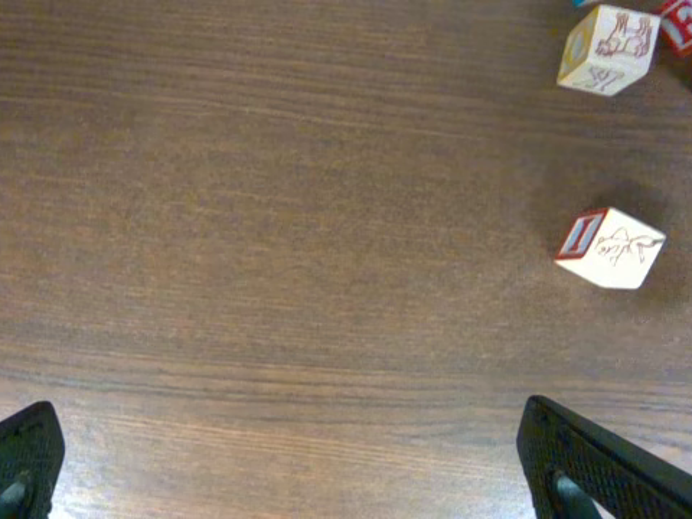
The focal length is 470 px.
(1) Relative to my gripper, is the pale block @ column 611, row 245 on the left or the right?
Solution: I'm going with right.
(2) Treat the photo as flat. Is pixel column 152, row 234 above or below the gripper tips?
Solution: Pixel column 152, row 234 appears above the gripper tips in the photo.
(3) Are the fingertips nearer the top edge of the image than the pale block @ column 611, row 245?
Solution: No.
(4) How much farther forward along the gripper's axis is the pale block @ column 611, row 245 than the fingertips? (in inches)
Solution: Looks like 5 inches.
